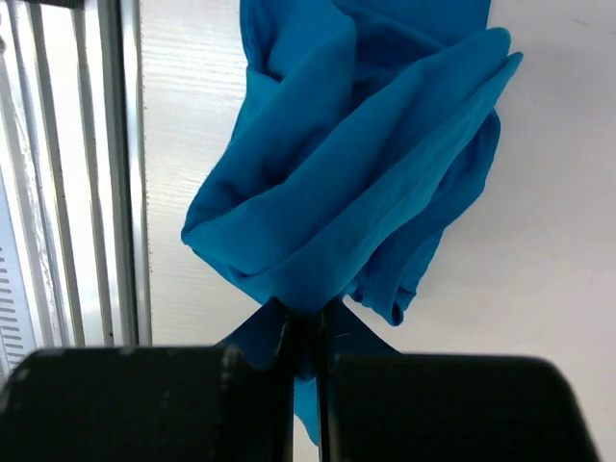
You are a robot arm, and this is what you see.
From the lens, the blue t-shirt at (356, 173) is about 5.7 inches away.
From the lens, pixel (152, 59) is about 10.7 inches away.
From the lens, pixel (263, 217) is about 4.9 inches away.
